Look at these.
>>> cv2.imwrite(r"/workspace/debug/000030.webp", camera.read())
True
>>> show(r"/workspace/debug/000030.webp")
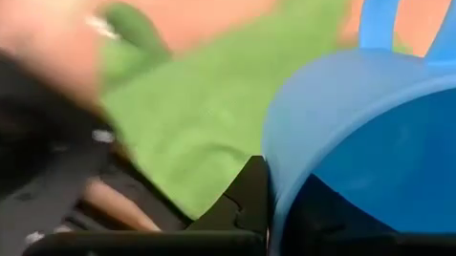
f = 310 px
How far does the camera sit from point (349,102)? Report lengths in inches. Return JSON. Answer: {"answer_in": 3.0}
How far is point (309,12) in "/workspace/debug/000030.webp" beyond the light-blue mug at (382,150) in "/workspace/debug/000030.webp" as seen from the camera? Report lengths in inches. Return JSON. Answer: {"answer_in": 3.7}
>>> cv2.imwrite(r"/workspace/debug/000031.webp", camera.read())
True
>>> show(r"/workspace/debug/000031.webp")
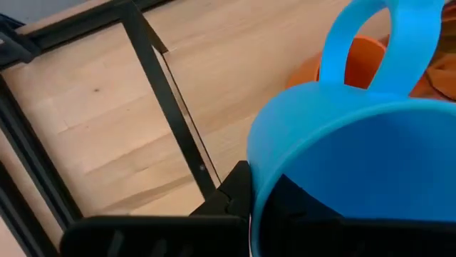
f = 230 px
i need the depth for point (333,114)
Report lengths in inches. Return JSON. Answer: {"answer_in": 2.9}
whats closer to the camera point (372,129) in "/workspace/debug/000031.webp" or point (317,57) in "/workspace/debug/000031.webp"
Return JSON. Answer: {"answer": "point (372,129) in \"/workspace/debug/000031.webp\""}
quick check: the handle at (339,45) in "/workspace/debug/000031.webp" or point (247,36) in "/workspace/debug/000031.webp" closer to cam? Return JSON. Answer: {"answer": "handle at (339,45) in \"/workspace/debug/000031.webp\""}
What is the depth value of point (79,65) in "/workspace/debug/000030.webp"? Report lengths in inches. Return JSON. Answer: {"answer_in": 10.0}
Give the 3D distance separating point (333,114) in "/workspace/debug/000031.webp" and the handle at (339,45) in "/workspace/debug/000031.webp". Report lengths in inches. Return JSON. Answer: {"answer_in": 2.6}
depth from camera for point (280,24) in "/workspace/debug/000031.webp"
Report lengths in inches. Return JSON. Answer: {"answer_in": 11.4}
